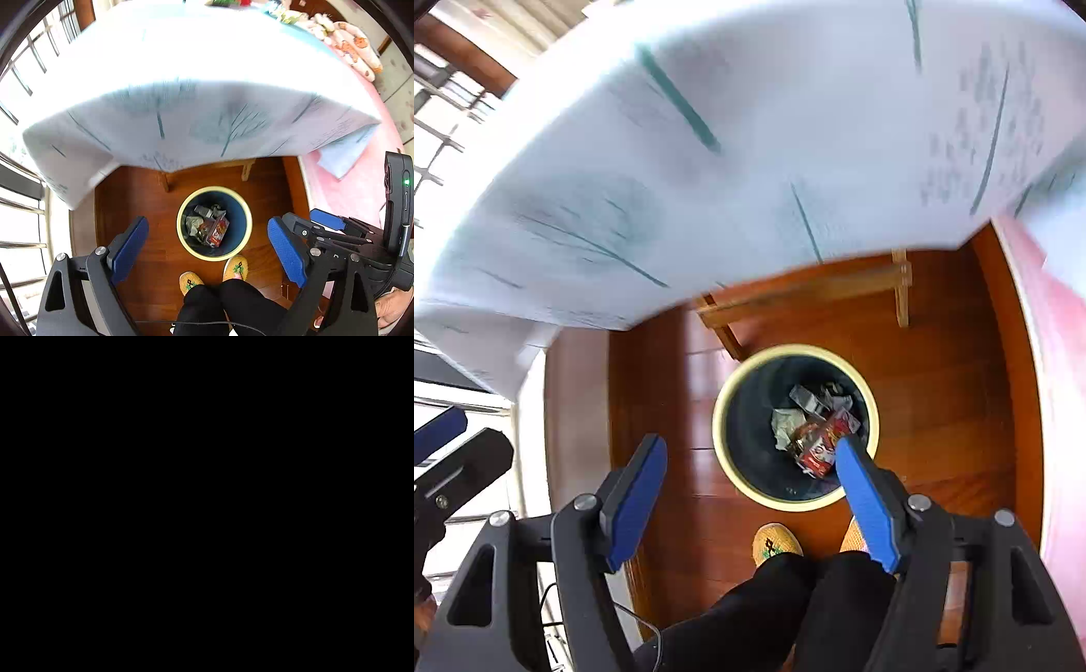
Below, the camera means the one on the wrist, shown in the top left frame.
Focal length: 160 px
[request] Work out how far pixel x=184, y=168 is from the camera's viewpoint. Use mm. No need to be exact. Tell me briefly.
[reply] The depth of pixel x=184, y=168 is 279 mm.
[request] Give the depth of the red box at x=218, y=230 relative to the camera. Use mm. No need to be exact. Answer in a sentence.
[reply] The camera sees the red box at x=218, y=230 at a depth of 619 mm.
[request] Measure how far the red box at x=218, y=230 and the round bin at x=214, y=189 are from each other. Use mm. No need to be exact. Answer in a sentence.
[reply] The 3D distance between the red box at x=218, y=230 and the round bin at x=214, y=189 comes to 211 mm.
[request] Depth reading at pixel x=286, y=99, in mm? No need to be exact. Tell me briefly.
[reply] Pixel x=286, y=99 appears at a camera distance of 137 mm.
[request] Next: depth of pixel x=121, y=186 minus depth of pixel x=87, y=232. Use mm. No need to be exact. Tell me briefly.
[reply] Depth-wise, pixel x=121, y=186 exceeds pixel x=87, y=232 by 233 mm.
